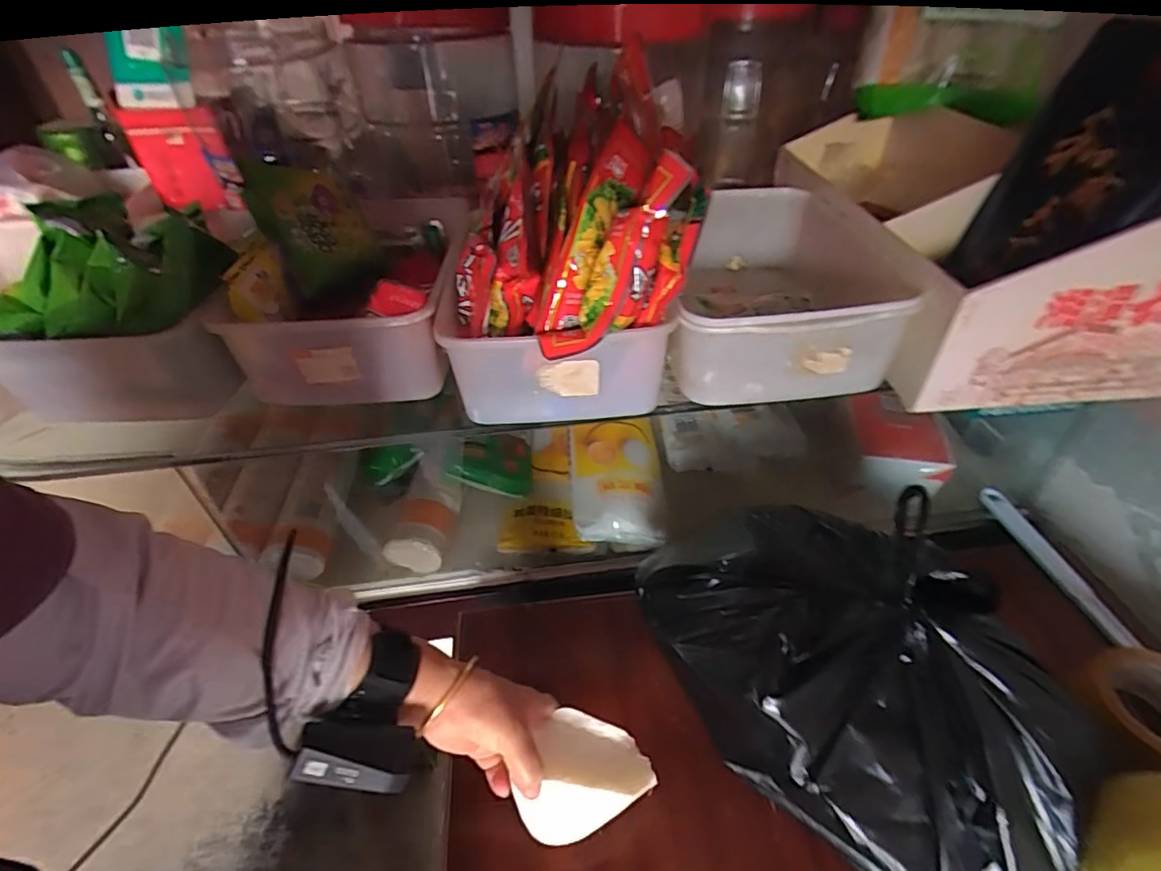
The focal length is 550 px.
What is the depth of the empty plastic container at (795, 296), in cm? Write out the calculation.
Opposite edges: (679, 296), (920, 296)
Actual size ≈ 26.9 cm
Size in pixels = 920 − 679 = 241 px
Distance = focal length × actual size ÷ size in pixels = 550 × 26.9 ÷ 241 = 61.4 cm
